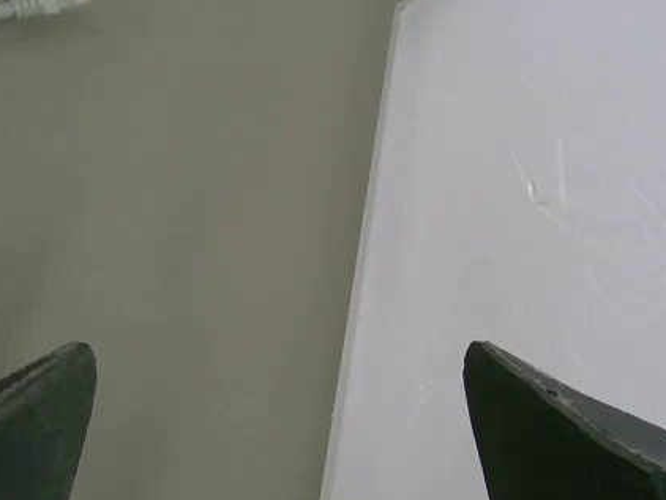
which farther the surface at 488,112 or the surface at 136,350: surface at 488,112
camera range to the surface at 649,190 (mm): 413
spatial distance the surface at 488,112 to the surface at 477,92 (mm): 32
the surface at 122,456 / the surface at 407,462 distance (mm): 208
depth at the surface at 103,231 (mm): 320
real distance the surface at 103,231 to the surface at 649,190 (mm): 340
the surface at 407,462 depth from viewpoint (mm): 429
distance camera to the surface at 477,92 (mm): 569
